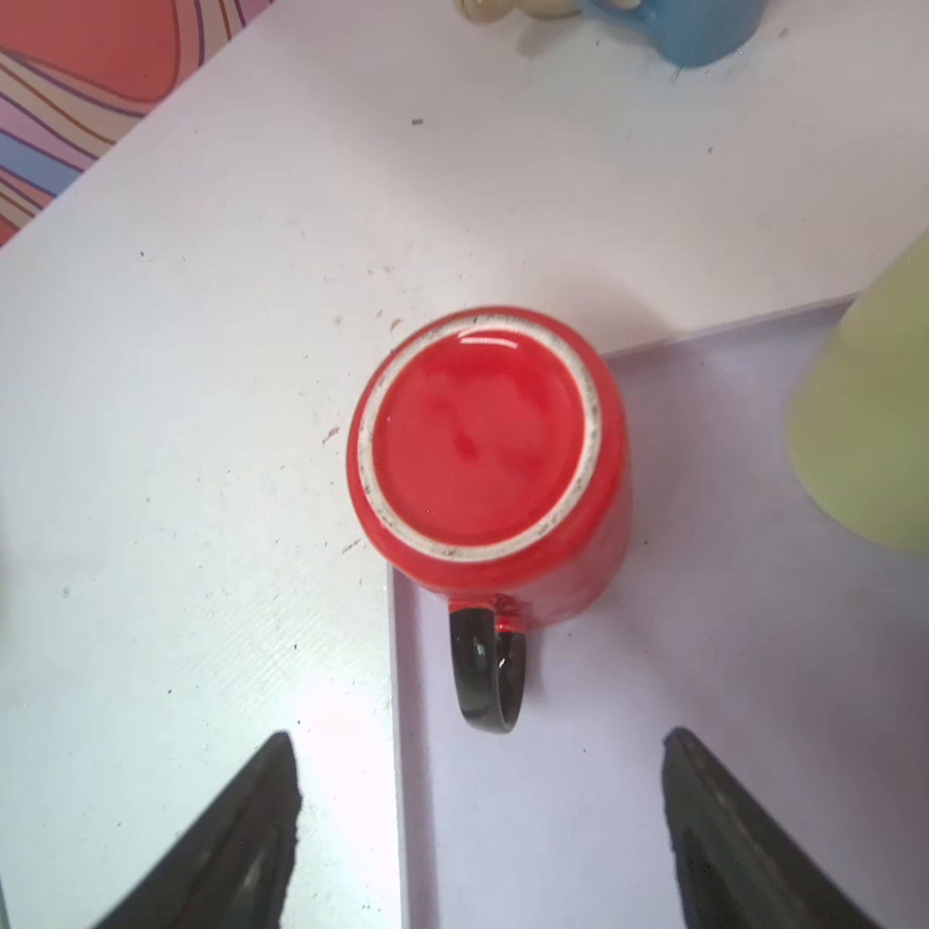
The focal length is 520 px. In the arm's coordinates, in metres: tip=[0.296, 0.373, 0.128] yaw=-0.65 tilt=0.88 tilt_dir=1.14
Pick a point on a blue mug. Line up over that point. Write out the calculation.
Blue mug: at (694, 36)
Where the gripper would land: (541, 721)
Gap right in the picture ≈ 0.098 m
Gap up in the picture ≈ 0.291 m
Picture right, in the arm's axes = (cos(yaw), sin(yaw)) = (cos(-0.65), sin(-0.65)) = (0.796, -0.605)
Picture up, in the arm's axes = (-sin(yaw), cos(yaw)) = (0.605, 0.796)
Move = gap right · picture right + gap up · picture up = 0.098 · (0.796, -0.605) + 0.291 · (0.605, 0.796) = (0.254, 0.172) m
Target = tip + move = (0.296, 0.373) + (0.254, 0.172) = (0.550, 0.545) m
Distance to move = √(0.254² + 0.172²) = 0.307 m
Lined up to begin with (within 0.02 m)? 0.307 ≥ 0.02, so no
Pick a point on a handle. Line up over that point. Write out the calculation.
Handle: at (487, 646)
Where the gripper would land: (541, 721)
Gap right in the picture ≈ -0.005 m
Gap up in the picture ≈ 0.021 m
Picture right, in the arm's axes = (cos(yaw), sin(yaw)) = (cos(-0.65), sin(-0.65)) = (0.796, -0.605)
Picture up, in the arm's axes = (-sin(yaw), cos(yaw)) = (0.605, 0.796)
Move = gap right · picture right + gap up · picture up = -0.005 · (0.796, -0.605) + 0.021 · (0.605, 0.796) = (0.009, 0.020) m
Target = tip + move = (0.296, 0.373) + (0.009, 0.020) = (0.305, 0.393) m
Distance to move = √(0.009² + 0.020²) = 0.022 m
Lined up to begin with (within 0.02 m)? 0.022 ≥ 0.02, so no
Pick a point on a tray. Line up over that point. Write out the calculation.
Tray: at (771, 633)
Where the gripper would land: (541, 721)
Gap right in the picture ≈ 0.084 m
Gap up in the picture ≈ 0.028 m
Picture right, in the arm's axes = (cos(yaw), sin(yaw)) = (cos(-0.65), sin(-0.65)) = (0.796, -0.605)
Picture up, in the arm's axes = (-sin(yaw), cos(yaw)) = (0.605, 0.796)
Move = gap right · picture right + gap up · picture up = 0.084 · (0.796, -0.605) + 0.028 · (0.605, 0.796) = (0.084, -0.029) m
Target = tip + move = (0.296, 0.373) + (0.084, -0.029) = (0.380, 0.344) m
Distance to move = √(0.084² + (-0.029)²) = 0.089 m
Lined up to begin with (within 0.02 m)? 0.089 ≥ 0.02, so no
